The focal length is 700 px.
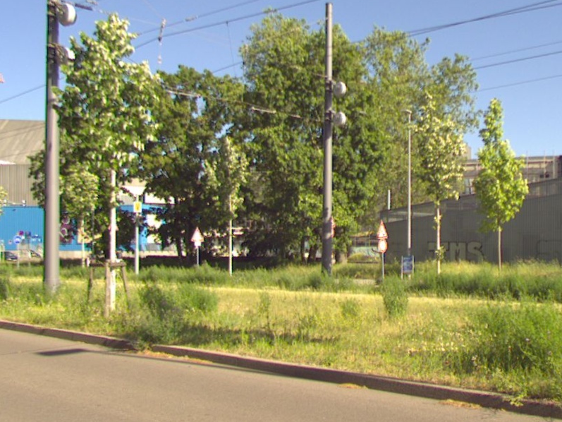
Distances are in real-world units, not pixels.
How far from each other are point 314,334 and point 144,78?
5845mm

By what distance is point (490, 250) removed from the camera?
42725 millimetres

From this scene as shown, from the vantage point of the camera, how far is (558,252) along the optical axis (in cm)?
3912

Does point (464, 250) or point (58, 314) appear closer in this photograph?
point (58, 314)

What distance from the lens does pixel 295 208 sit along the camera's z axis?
46.4m

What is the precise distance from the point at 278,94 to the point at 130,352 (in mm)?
40758

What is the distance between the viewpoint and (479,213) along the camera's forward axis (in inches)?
1409

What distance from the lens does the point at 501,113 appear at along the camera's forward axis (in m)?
35.4

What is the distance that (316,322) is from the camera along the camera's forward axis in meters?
12.0

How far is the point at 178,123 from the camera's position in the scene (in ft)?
179

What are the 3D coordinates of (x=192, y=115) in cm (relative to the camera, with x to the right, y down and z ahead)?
(-710, -759, 5873)

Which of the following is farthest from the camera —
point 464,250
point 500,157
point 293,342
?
point 464,250

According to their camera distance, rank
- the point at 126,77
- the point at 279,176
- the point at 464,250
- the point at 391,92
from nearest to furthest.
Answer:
the point at 126,77 → the point at 464,250 → the point at 279,176 → the point at 391,92

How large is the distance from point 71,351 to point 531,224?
35190 millimetres

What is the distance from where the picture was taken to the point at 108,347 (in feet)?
34.0

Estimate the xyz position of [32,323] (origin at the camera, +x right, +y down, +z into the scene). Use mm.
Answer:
(-4391, 1955, 12983)

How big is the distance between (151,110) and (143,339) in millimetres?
5580

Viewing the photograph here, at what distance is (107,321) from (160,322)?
3.19 metres

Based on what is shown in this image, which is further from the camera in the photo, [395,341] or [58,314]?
[58,314]

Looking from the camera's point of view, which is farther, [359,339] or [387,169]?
[387,169]

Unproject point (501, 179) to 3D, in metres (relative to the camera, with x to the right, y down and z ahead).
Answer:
(11.30, -1.58, 35.12)

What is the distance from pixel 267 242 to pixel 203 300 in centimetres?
4242

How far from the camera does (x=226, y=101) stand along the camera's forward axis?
48400mm
